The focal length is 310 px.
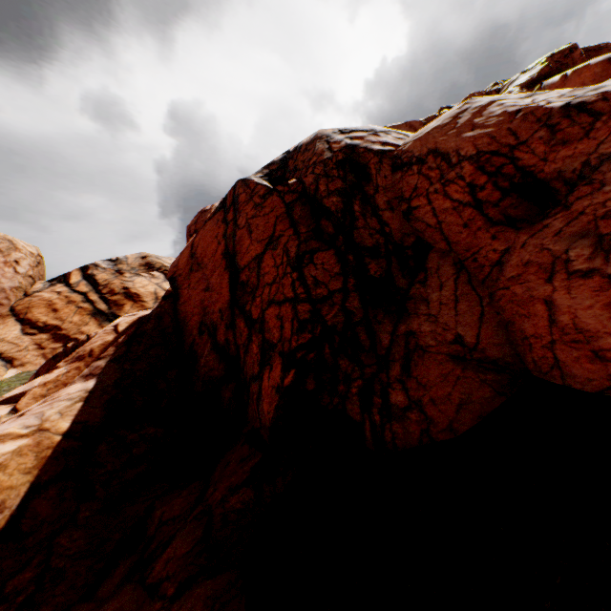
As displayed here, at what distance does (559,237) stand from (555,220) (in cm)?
52

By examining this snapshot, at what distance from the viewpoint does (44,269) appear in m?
36.7

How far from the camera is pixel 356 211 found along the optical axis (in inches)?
422

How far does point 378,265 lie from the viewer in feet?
32.2

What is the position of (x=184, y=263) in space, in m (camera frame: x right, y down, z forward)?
(-5.83, -2.05, 14.76)

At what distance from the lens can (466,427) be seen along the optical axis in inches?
268

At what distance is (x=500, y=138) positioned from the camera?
28.5ft

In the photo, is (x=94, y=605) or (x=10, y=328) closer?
(x=94, y=605)

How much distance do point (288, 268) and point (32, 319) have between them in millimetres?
33997

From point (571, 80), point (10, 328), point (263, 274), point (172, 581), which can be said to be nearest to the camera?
point (172, 581)

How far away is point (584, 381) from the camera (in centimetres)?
606

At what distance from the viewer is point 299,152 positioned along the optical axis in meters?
14.0

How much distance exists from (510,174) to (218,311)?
10.6m

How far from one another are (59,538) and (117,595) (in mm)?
2813

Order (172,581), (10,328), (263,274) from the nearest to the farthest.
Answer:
1. (172,581)
2. (263,274)
3. (10,328)

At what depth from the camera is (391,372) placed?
8.28 metres

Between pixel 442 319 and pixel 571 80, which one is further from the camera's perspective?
pixel 571 80

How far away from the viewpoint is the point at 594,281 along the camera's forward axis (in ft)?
20.5

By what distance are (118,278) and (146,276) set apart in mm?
2990

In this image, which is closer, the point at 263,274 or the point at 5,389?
the point at 263,274

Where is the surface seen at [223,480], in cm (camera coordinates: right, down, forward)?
(-209, 448, 782)

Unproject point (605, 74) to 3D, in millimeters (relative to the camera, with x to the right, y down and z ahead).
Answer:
(13045, -10017, 13273)

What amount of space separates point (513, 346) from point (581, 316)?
1754 millimetres
